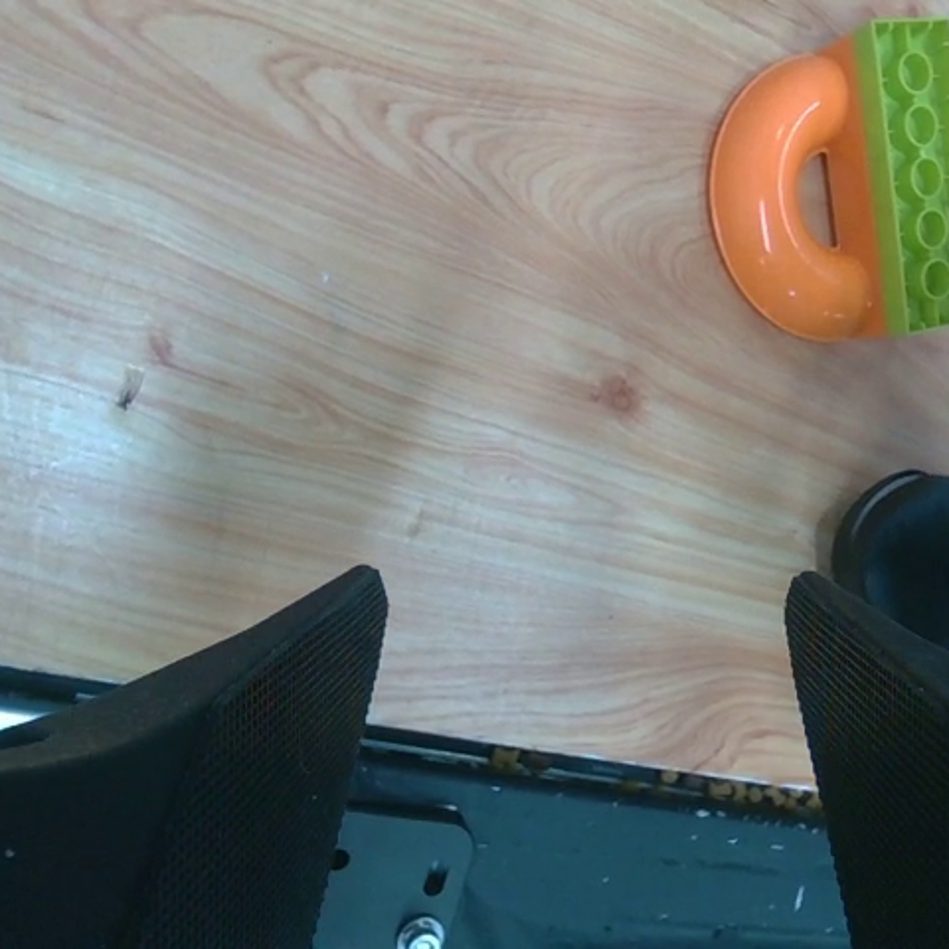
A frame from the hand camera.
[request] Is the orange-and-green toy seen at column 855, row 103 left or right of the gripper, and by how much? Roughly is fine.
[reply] Estimate: 8 cm to the right.
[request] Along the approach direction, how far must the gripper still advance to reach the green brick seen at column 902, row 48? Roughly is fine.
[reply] Approx. 19 cm.
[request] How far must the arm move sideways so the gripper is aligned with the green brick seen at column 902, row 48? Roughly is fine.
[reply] It's 10 cm to the right.
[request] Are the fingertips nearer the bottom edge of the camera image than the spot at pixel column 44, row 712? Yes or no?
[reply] No.
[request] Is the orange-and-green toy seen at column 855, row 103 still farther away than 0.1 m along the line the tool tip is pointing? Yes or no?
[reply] yes
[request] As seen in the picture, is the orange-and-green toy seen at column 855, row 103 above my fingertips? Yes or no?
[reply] Yes.
